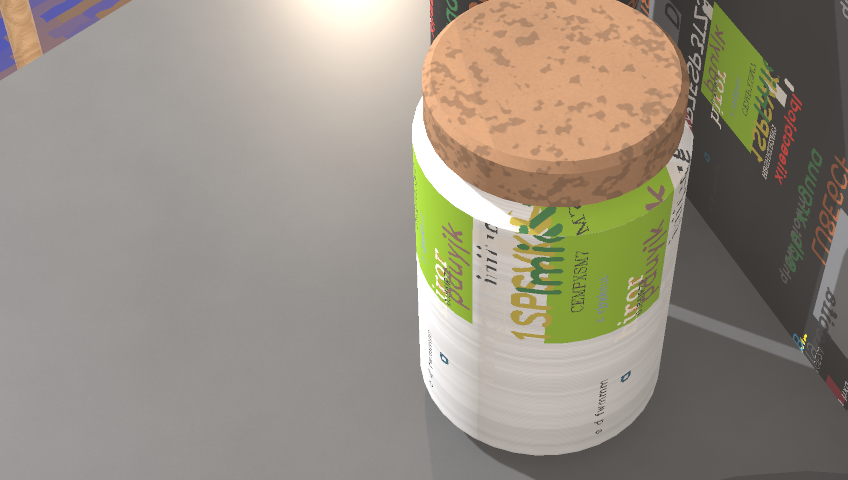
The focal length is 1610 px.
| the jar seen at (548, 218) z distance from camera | 37 cm. |
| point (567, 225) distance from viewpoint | 37 cm. |
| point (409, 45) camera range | 56 cm. |
